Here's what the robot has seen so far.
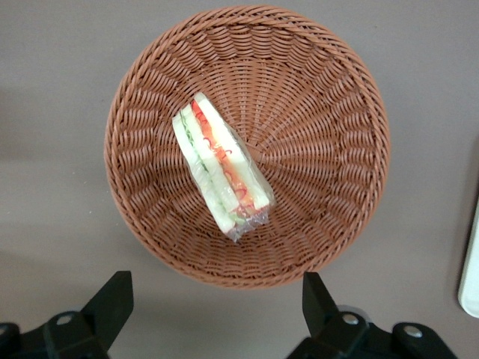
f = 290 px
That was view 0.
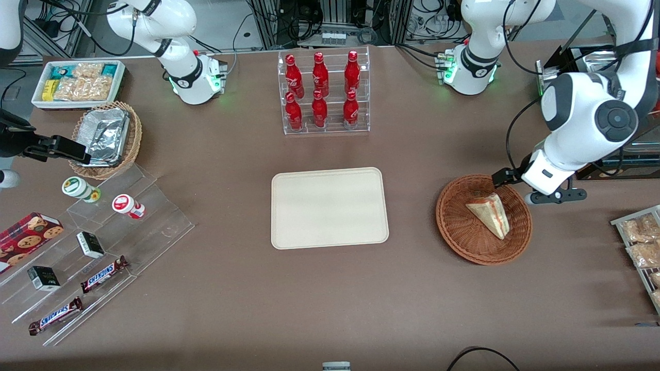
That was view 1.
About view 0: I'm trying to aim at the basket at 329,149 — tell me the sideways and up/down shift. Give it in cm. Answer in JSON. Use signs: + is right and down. {"right_cm": 11.6, "down_cm": -6.1}
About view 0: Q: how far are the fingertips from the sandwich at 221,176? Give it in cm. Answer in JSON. {"value_cm": 10.4}
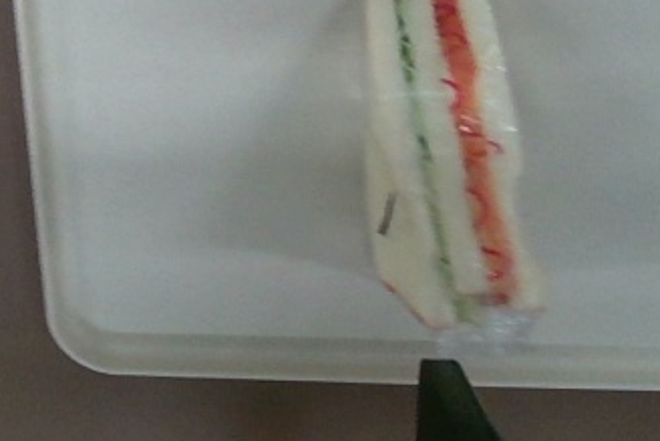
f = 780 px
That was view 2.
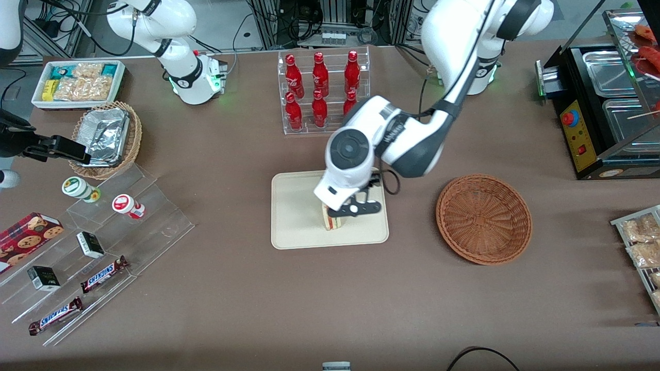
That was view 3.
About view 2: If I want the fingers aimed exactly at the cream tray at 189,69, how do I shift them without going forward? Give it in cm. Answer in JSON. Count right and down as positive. {"right_cm": -1.5, "down_cm": -4.1}
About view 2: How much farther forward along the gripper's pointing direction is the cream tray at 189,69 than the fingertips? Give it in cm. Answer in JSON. {"value_cm": 20.2}
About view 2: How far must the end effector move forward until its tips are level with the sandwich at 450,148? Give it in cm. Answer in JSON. {"value_cm": 13.0}
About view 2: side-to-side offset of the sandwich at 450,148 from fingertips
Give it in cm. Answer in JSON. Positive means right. {"right_cm": 8.6}
